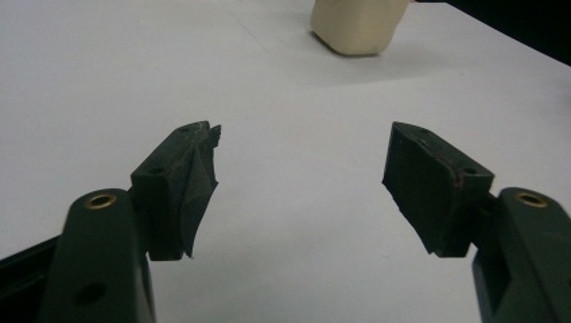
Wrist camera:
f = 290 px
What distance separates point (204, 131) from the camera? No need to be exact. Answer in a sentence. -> Point (204, 131) sits 0.10 meters from the camera.
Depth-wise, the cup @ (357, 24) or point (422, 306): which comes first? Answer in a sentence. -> Depth-wise, of the cup @ (357, 24) and point (422, 306), the nearer is point (422, 306).
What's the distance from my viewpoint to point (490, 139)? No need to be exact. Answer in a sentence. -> The z-distance from the camera to point (490, 139) is 0.27 meters.
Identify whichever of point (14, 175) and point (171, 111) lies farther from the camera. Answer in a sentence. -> Looking at point (14, 175) and point (171, 111), the one further back is point (171, 111).
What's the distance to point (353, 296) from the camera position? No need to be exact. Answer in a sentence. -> The estimated depth of point (353, 296) from the camera is 0.14 meters.
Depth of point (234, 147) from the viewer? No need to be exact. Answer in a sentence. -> From the lens, point (234, 147) is about 0.20 meters away.
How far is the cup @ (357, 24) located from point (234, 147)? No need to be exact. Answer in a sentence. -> The actual distance between the cup @ (357, 24) and point (234, 147) is close to 0.20 meters.
